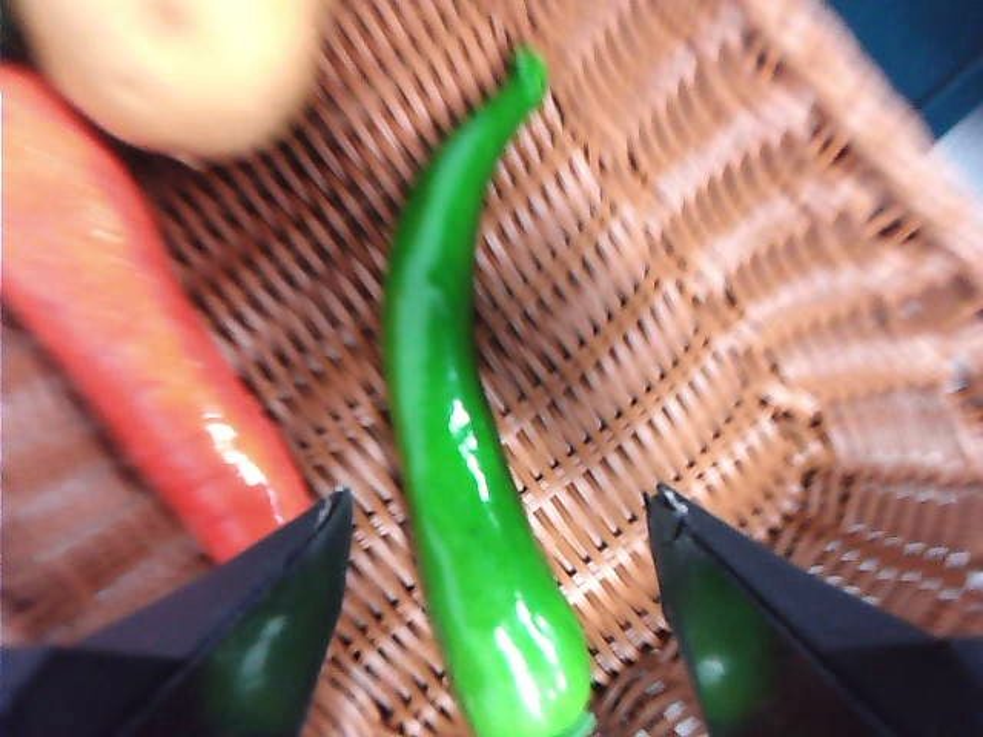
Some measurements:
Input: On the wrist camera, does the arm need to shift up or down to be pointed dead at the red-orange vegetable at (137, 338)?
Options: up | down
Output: up
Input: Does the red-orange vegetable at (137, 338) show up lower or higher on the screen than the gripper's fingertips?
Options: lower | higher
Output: higher
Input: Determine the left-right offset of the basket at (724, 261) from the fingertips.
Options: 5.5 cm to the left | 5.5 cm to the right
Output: 5.5 cm to the right
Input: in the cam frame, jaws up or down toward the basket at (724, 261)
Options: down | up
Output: up
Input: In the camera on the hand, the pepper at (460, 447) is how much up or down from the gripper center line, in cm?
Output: 0.3 cm up
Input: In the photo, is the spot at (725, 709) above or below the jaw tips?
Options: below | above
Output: below
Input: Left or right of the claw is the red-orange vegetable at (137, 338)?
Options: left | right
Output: left
